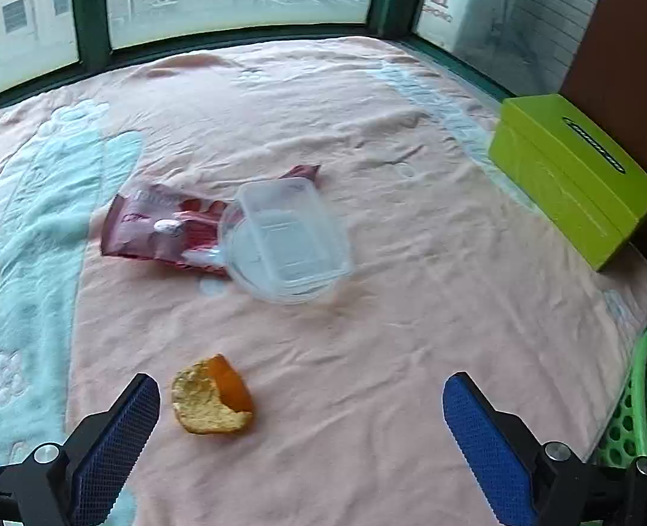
camera to pixel x=361, y=12 distance pls
Say it as you would aloud. seventy centimetres
What distance is pixel x=317, y=154 from the camera at? Say it as you would aloud. thirty-seven centimetres
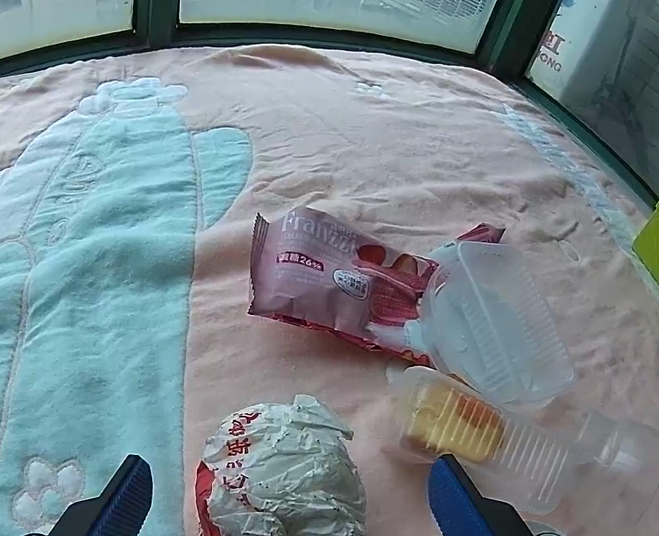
camera to pixel x=311, y=157 distance pls
Say it as you would aloud. thirty-two centimetres
What distance is pixel x=10, y=365 from the camera at? Say it as you would aloud. fifteen centimetres
